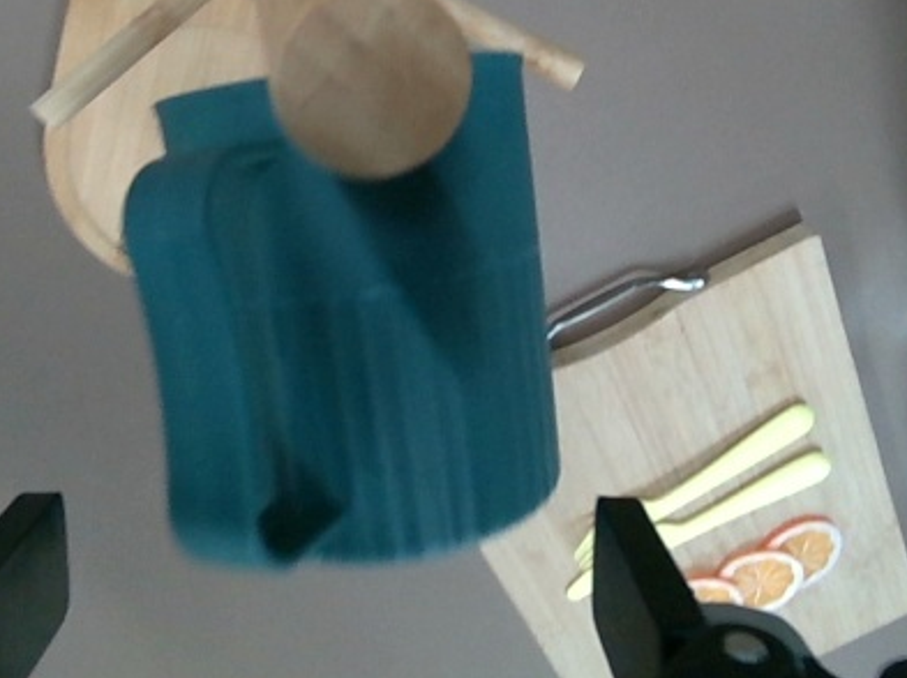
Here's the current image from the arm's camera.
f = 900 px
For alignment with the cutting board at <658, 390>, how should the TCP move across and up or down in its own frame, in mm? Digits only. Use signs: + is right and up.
[159, -64]

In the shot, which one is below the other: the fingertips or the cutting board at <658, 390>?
the fingertips

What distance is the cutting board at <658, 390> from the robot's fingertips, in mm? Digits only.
362

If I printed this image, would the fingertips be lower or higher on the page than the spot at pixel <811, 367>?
lower

